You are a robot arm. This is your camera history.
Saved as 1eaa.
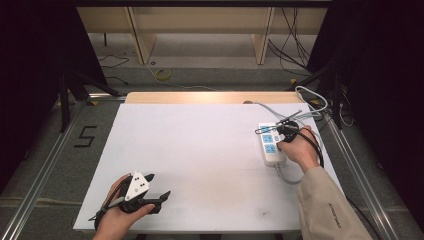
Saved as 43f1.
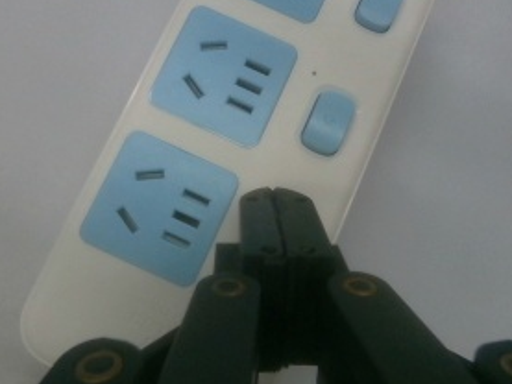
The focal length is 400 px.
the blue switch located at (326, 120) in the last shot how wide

about 1.0 cm

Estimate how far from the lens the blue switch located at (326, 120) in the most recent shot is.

about 10.9 cm

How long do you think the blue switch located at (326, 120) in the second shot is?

about 1.7 cm

